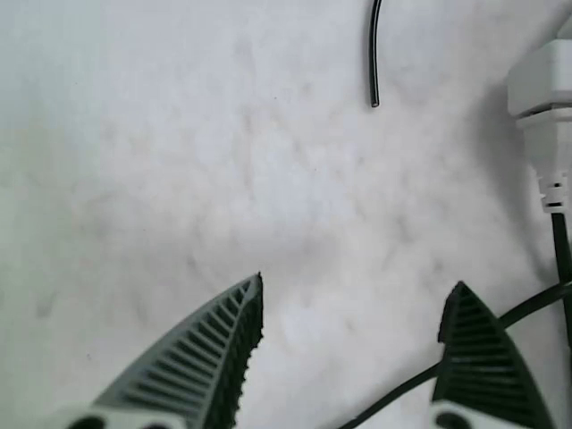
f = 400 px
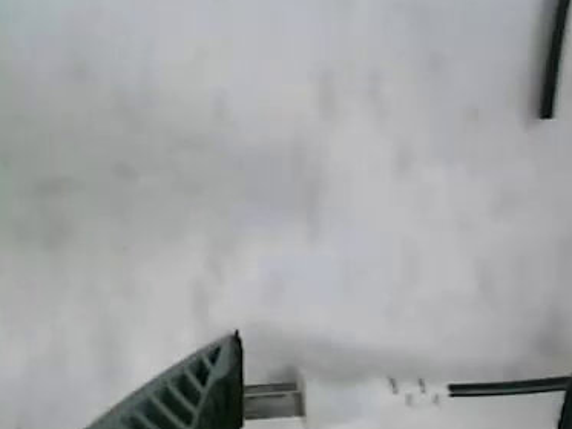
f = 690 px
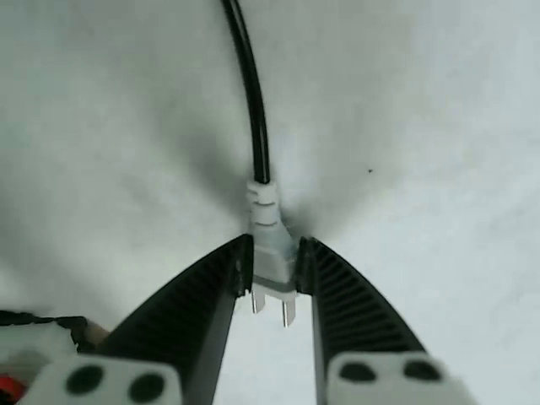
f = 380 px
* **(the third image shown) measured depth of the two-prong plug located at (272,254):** 126 millimeters
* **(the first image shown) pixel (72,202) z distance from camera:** 180 millimeters
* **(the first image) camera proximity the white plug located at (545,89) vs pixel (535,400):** Pixel (535,400)
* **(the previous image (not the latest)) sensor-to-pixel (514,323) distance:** 183 millimeters
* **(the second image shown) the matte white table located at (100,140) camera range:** 180 millimeters
